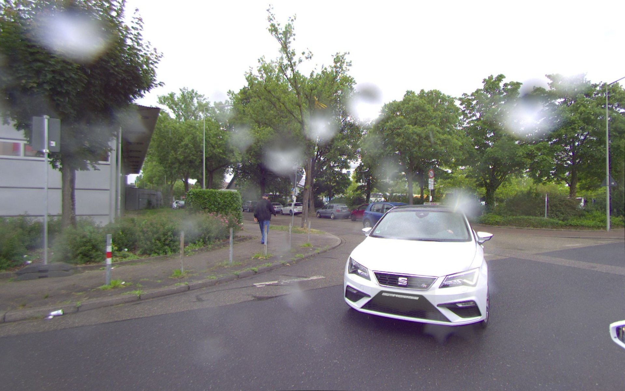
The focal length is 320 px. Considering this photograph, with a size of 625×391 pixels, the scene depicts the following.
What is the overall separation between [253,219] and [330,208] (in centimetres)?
1871

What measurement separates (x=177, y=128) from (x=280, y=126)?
1613cm

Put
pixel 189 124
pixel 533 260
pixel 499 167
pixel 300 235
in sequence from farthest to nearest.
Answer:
pixel 189 124 > pixel 499 167 > pixel 300 235 > pixel 533 260

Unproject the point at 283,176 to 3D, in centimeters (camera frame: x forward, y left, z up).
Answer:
(4928, 482, 320)

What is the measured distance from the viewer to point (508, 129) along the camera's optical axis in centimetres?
2156

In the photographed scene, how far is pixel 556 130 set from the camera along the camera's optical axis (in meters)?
20.1

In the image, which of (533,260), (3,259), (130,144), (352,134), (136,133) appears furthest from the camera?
(352,134)

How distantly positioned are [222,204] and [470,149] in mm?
16263

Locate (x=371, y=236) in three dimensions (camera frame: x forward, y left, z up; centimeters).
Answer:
(497, -88, -57)

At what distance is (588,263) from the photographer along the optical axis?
7843 mm

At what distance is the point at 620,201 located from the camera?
74.6 feet

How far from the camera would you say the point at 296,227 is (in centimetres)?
1553

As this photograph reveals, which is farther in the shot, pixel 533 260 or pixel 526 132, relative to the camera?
pixel 526 132

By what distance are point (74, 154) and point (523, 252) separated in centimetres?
1253

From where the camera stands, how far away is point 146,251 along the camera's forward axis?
8156mm

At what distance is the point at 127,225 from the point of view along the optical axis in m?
8.60

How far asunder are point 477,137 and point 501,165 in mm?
2812

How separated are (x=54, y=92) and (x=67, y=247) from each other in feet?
10.7

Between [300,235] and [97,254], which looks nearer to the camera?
[97,254]

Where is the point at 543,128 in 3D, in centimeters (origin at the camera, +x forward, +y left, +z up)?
(2450, -1747, 506)

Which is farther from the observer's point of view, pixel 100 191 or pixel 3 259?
pixel 100 191

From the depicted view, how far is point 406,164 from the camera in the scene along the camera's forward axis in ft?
78.8

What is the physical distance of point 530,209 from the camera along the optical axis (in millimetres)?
21083
